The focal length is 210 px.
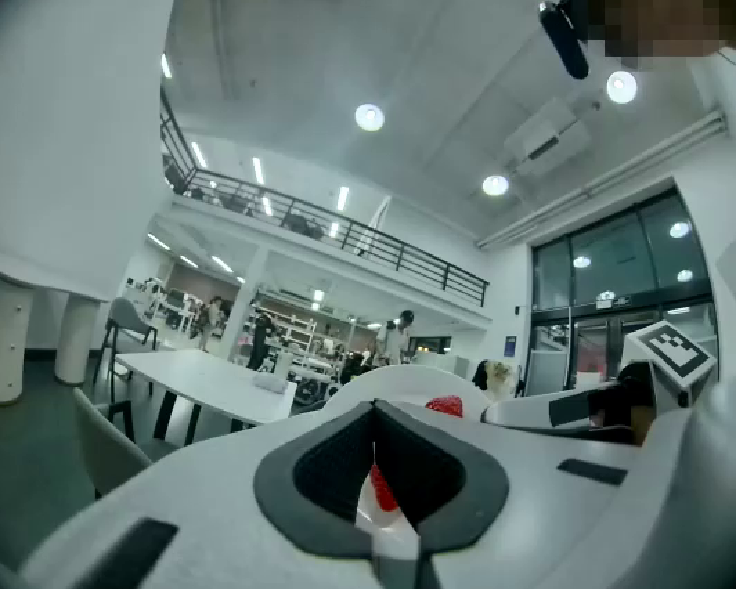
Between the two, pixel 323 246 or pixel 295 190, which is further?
pixel 295 190

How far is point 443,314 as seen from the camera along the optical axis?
15.316ft

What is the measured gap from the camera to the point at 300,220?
4.180 meters

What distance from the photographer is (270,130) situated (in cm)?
402.0

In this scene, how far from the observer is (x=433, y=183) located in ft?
17.003

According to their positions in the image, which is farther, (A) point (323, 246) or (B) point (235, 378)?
(A) point (323, 246)

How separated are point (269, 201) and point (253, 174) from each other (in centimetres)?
294.4

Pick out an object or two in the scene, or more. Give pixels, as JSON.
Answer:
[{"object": "strawberry", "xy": [446, 405]}]

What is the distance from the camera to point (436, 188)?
522.5 centimetres

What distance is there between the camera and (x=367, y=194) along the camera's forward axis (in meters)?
5.885

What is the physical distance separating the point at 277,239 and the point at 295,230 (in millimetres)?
584

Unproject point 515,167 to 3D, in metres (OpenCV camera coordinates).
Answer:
(3.244, -2.805, 3.659)

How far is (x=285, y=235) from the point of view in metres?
3.662

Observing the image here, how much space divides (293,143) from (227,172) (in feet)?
11.516

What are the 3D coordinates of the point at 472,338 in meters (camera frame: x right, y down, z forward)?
(2.802, 1.163, 5.216)

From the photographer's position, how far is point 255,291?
3.401m

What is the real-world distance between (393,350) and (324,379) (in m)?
1.409
